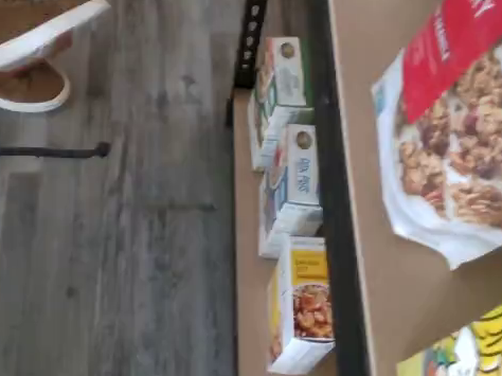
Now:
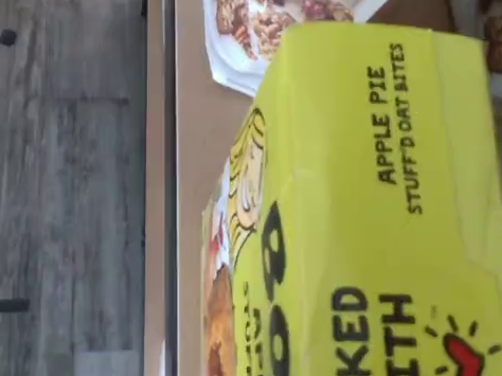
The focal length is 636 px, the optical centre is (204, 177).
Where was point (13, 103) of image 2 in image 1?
[106, 211]
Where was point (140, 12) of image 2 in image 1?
[224, 122]
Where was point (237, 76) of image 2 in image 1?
[425, 233]
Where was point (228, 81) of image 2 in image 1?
[412, 235]
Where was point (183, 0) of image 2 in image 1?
[354, 156]
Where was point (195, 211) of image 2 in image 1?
[390, 366]
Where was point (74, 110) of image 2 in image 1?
[164, 218]
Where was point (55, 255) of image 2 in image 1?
[148, 364]
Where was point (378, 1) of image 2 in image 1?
out of view
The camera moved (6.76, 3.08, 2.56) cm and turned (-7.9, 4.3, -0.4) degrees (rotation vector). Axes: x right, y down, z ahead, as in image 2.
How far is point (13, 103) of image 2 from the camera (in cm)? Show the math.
Match in image 1: (106, 211)
Lens distortion: small
Corrected for the turn = (106, 211) rotated by (7.9, -4.3, 0.4) degrees = (56, 122)
Disparity in x = 56 - 13 = 43 px
Pixels from centre = 56 - 204 = -148 px
Depth = (focal length * move right - pixels from centre * move ahead) / disparity = (636 * 6.76 - (-148) * 2.56) / 43 = (4299.36 - (-378.88)) / 43 = 4678.24 / 43 = 108.8 cm
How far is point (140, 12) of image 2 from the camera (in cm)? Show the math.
Match in image 1: (224, 122)
Lens distortion: small
Corrected for the turn = (224, 122) rotated by (7.9, -4.3, 0.4) degrees = (177, 32)
Disparity in x = 177 - 140 = 37 px
Pixels from centre = 177 - 204 = -27 px
Depth = (focal length * move right - pixels from centre * move ahead) / disparity = (636 * 6.76 - (-27) * 2.56) / 37 = (4299.36 - (-69.12)) / 37 = 4368.48 / 37 = 118.1 cm
